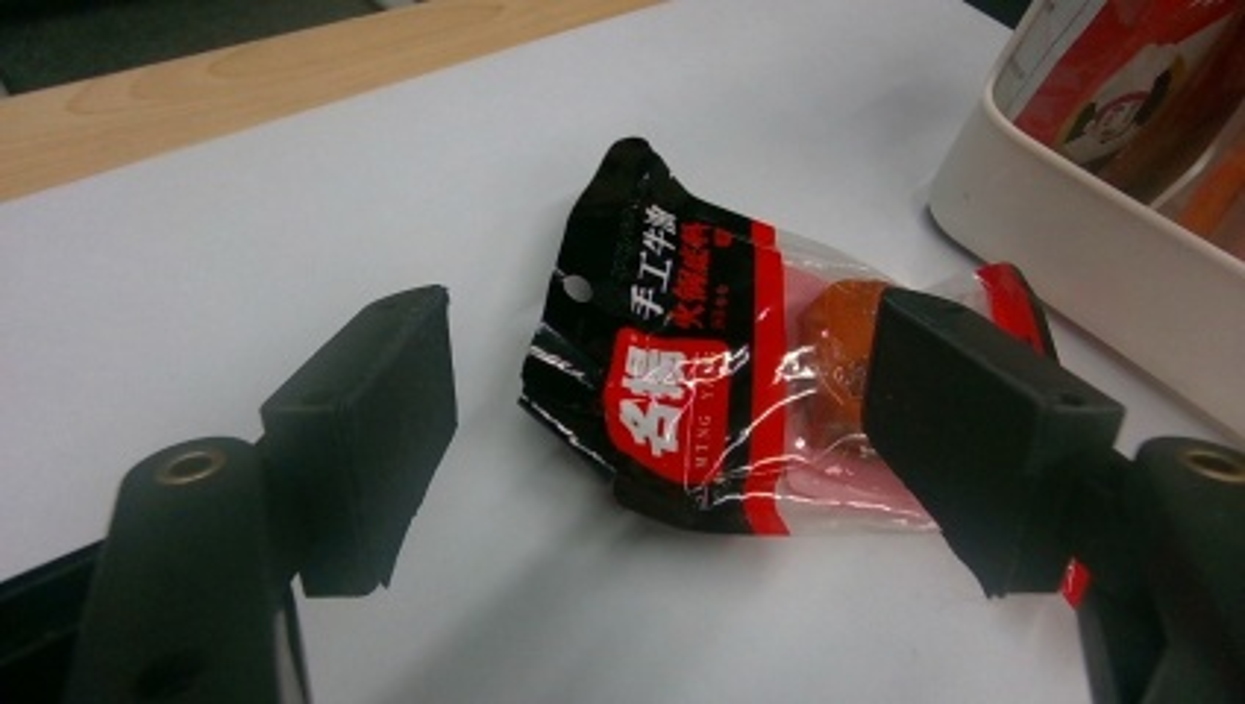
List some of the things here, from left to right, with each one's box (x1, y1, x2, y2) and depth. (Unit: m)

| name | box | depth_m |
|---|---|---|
| black red snack packet | [520, 138, 1054, 534] | 0.170 |
| white plastic bin | [931, 12, 1245, 437] | 0.198 |
| red food package | [995, 0, 1242, 170] | 0.186 |

